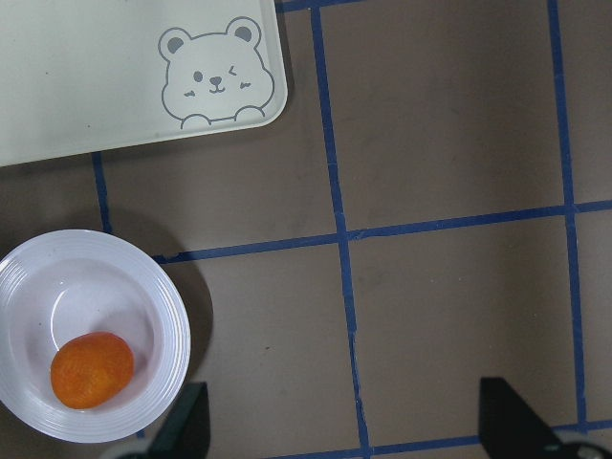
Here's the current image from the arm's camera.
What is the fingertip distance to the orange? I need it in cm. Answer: Roughly 35 centimeters
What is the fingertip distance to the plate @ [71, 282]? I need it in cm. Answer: Roughly 41 centimeters
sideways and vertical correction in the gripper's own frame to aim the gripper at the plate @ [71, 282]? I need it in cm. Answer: 26 centimeters left; 3 centimeters down
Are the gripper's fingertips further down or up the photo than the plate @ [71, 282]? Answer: Down
